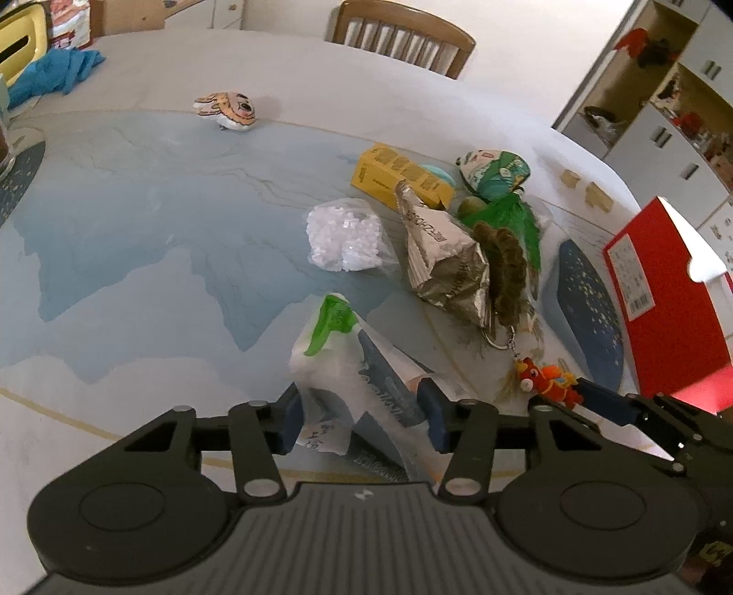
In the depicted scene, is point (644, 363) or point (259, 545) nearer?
point (259, 545)

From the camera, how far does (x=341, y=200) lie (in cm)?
21.7

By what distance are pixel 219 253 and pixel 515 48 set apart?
1.314 metres

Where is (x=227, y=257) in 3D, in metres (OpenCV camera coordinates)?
(-0.085, -0.031, 0.203)

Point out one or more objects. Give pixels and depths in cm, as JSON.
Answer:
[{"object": "green pouch", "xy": [495, 174], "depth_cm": 27.8}, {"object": "silver foil packet", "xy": [440, 270], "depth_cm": 19.6}, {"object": "white plastic bag", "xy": [335, 357], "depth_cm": 13.6}, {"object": "yellow carton", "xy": [396, 175], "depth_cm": 24.2}]

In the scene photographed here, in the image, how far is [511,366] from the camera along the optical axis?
223 mm

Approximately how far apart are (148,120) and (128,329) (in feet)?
0.747

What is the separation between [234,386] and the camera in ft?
0.547

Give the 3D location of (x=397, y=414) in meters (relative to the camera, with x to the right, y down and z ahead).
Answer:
(0.014, 0.044, 0.135)

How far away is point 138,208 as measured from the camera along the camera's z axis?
20.1 cm

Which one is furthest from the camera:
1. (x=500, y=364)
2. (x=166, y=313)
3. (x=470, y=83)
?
(x=470, y=83)

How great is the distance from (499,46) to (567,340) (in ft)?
3.963

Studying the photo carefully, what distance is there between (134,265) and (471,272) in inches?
8.32

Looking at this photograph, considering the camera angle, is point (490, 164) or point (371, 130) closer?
point (490, 164)

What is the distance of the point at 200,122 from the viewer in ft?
0.866

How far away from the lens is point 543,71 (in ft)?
3.128

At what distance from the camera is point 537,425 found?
8.3 cm

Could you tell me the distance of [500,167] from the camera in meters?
0.280
